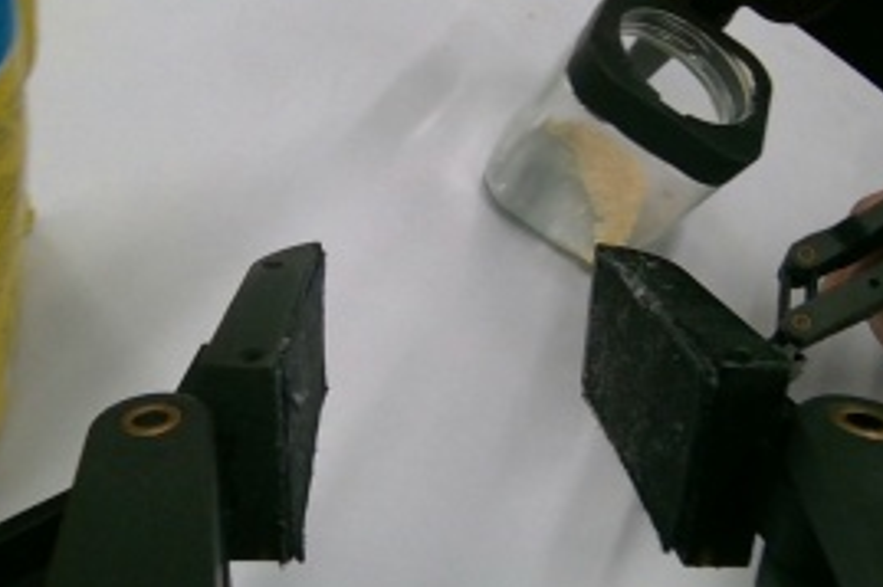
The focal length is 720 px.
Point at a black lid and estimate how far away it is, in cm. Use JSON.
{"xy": [704, 149], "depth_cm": 23.9}
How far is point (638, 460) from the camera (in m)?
0.089
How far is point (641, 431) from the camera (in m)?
0.089
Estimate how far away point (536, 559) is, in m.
0.232
